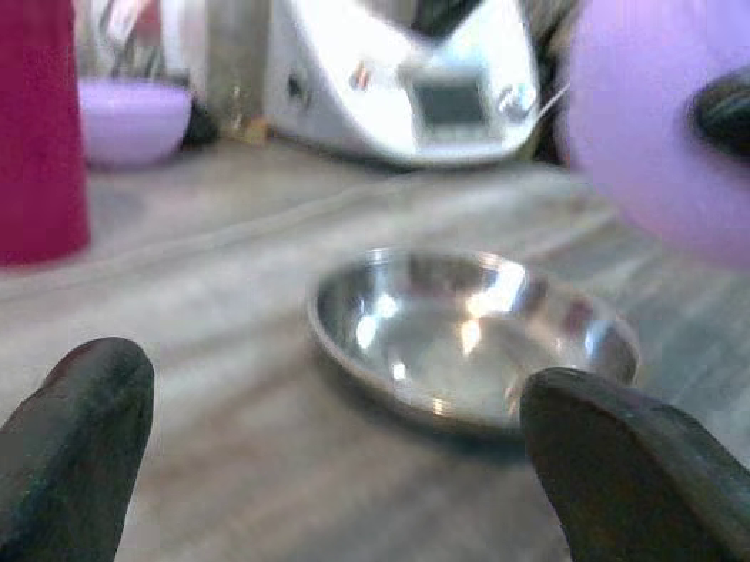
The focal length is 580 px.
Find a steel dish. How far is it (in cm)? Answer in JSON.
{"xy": [468, 335], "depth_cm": 30.2}
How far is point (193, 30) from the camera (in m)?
0.635
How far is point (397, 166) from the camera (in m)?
0.591
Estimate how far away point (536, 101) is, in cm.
65.6
